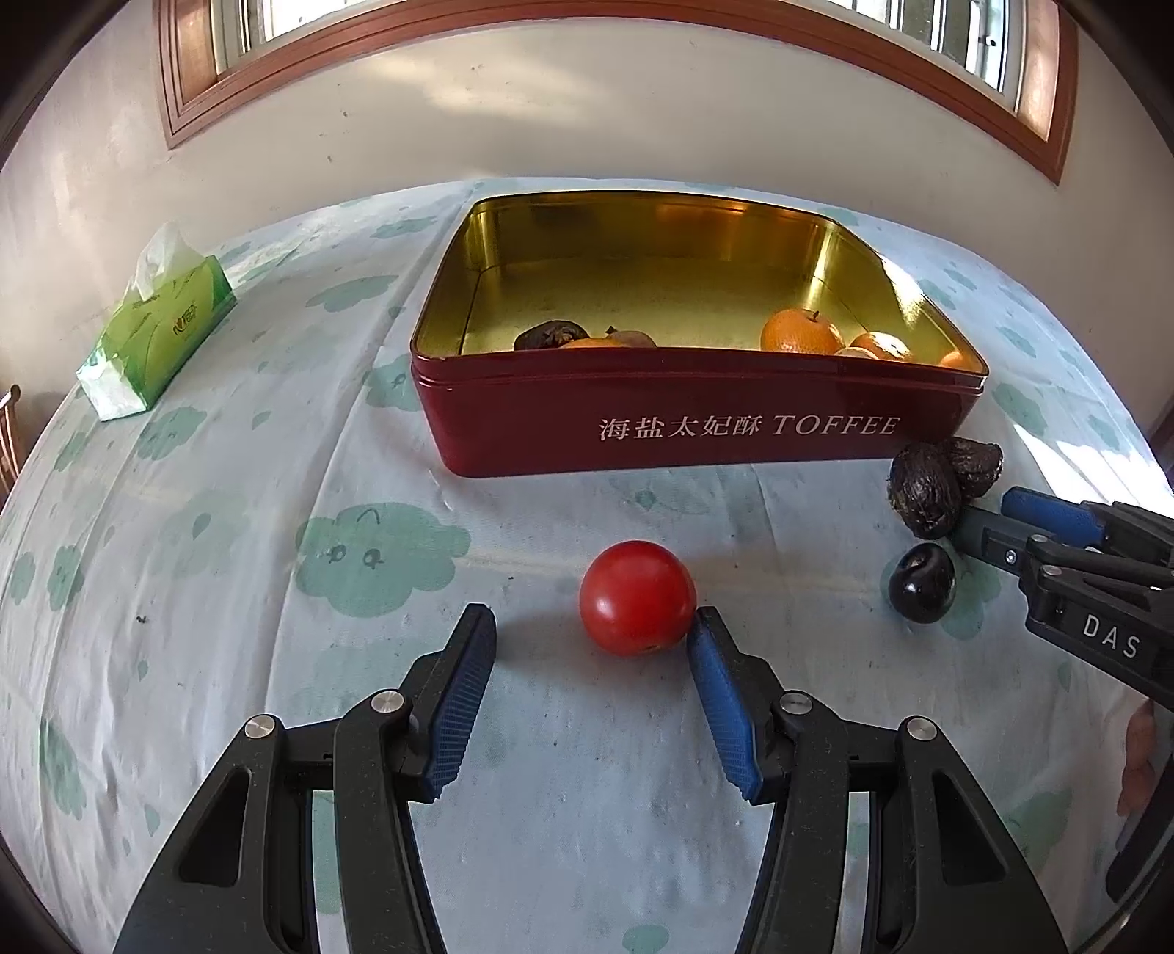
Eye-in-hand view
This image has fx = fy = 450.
If the picture were mirrored top-to-bottom, would the large orange at <792, 329> then sit nearer the top edge than the small red tomato at <637, 597>?
Answer:
no
If the large orange at <792, 329> and the small red tomato at <637, 597> swapped places, would the large orange at <792, 329> look smaller to the camera afterward?
Answer:
no
